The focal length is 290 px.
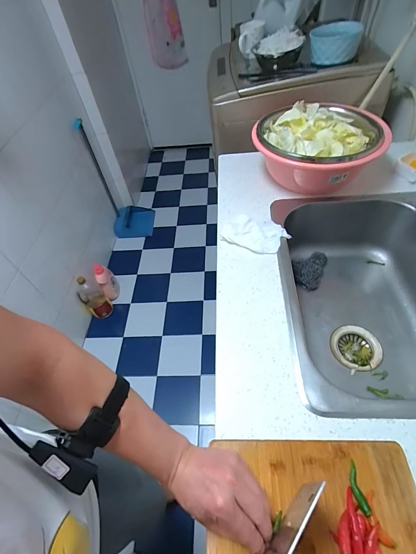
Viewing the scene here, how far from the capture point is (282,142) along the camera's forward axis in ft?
2.38

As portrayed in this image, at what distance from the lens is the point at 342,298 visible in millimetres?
752

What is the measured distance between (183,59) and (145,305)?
6.089ft

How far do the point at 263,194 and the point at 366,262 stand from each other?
350 millimetres

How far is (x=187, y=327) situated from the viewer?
4.947 feet

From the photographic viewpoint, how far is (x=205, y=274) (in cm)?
171.9

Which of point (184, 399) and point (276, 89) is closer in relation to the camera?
point (276, 89)

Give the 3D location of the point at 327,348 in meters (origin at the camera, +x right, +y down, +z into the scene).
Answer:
(0.279, 0.167, 0.672)

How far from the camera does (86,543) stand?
30.5cm

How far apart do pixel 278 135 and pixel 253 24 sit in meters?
0.60

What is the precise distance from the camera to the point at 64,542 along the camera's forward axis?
0.28m

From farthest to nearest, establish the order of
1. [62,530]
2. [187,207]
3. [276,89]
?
[187,207] → [276,89] → [62,530]

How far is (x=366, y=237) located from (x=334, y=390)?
49.0 cm

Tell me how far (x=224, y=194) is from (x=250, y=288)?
0.32 m

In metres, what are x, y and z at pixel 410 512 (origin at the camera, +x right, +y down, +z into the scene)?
(0.241, 0.281, 0.343)

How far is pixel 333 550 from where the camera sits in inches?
12.98

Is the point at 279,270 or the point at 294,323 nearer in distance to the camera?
the point at 294,323

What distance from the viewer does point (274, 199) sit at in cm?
76.1

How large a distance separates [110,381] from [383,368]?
0.58m

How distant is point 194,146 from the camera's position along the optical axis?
2686 mm

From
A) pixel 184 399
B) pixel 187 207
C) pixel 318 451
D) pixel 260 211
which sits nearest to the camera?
pixel 318 451

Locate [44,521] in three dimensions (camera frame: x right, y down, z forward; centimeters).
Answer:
(-15.7, 23.5, 27.7)
